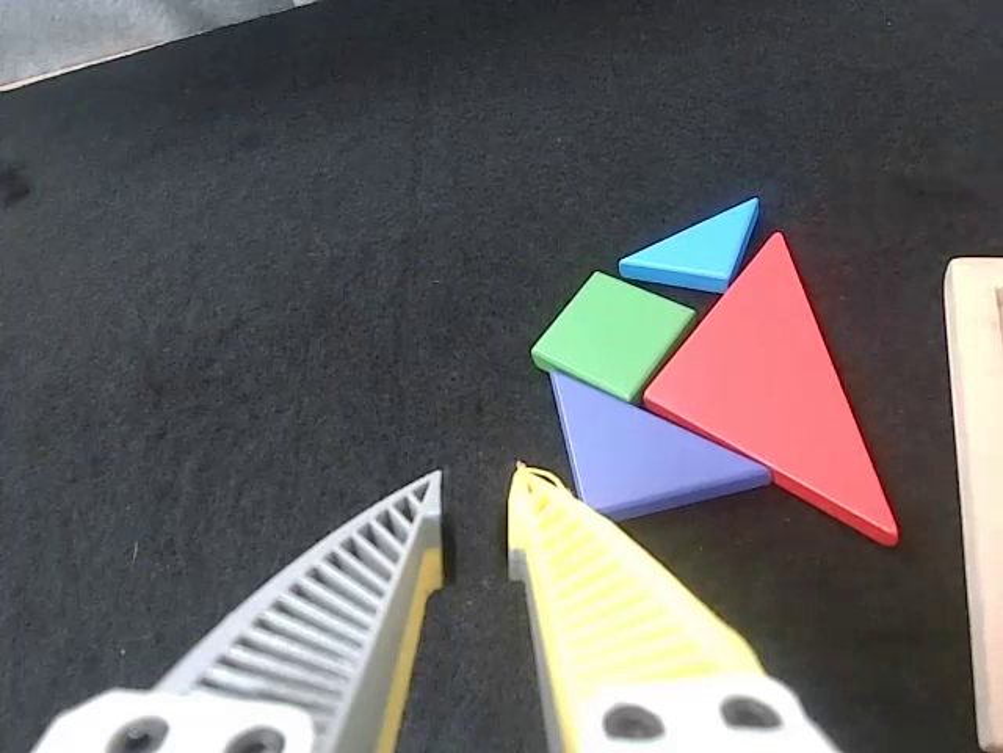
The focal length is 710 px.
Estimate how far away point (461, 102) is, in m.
0.30
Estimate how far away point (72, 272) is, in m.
0.31
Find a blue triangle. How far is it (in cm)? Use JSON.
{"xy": [693, 253], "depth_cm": 21.9}
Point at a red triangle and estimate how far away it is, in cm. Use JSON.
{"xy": [771, 385], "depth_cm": 18.8}
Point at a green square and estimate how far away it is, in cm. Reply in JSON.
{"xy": [615, 330], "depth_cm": 20.7}
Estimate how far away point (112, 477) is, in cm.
24.3
